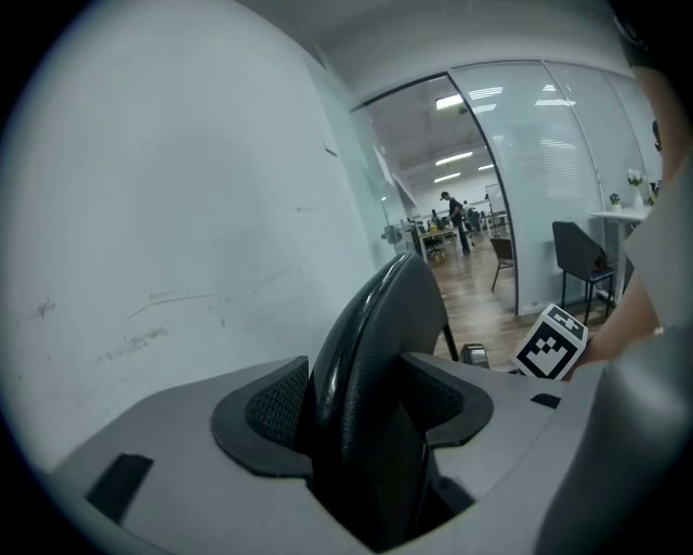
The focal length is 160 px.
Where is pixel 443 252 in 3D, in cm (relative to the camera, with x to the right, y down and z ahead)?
(273.5, -74.0, 441.9)

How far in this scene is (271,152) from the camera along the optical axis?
0.321m

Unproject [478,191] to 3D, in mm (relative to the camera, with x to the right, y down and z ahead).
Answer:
(4091, -2757, 4111)

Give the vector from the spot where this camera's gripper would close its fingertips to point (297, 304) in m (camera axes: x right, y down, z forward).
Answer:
(-0.119, 0.003, 0.221)

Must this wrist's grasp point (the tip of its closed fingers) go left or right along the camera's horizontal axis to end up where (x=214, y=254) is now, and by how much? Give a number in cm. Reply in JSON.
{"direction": "left", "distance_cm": 21.5}

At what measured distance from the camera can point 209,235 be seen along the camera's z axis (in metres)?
0.202

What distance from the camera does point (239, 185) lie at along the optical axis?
251 millimetres

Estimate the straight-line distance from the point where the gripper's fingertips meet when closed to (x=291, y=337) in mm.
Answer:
238

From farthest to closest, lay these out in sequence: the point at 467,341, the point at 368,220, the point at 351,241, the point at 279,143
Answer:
the point at 467,341 → the point at 368,220 → the point at 351,241 → the point at 279,143

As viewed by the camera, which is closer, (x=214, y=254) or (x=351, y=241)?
(x=214, y=254)

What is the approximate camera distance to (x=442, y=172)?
14.325 feet

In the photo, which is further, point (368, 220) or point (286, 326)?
point (368, 220)

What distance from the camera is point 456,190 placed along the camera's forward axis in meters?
4.439

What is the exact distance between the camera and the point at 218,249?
0.212 meters

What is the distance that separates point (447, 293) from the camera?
2189mm

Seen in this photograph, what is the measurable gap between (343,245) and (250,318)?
14.76 inches

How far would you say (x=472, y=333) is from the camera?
4.116ft

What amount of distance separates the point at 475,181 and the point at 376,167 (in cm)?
557.4

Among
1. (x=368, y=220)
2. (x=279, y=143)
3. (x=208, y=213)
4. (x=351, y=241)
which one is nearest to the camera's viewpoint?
(x=208, y=213)

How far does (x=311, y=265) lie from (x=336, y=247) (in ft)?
0.444

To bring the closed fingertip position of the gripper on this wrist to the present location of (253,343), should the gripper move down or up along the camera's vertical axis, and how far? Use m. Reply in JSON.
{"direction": "down", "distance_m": 0.055}

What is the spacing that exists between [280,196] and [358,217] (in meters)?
0.413

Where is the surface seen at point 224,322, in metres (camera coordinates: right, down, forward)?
(-0.186, 0.067, 0.203)

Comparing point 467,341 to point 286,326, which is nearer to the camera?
point 286,326

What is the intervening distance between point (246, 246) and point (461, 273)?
3.259m

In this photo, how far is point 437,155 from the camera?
4.101 metres

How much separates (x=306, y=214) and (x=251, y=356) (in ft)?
1.149
